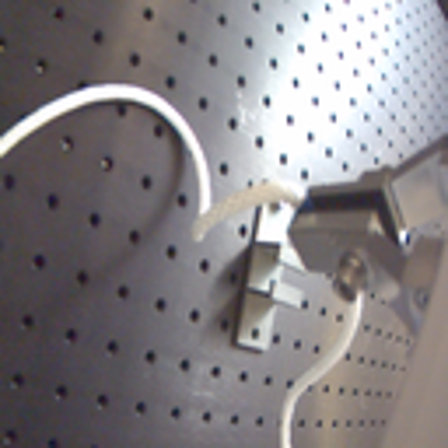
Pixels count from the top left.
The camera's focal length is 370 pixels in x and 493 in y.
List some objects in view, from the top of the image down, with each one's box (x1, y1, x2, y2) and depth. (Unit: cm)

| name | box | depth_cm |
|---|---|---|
| white cable | [0, 84, 210, 214] | 18.7 |
| metal bracket | [238, 206, 304, 350] | 24.8 |

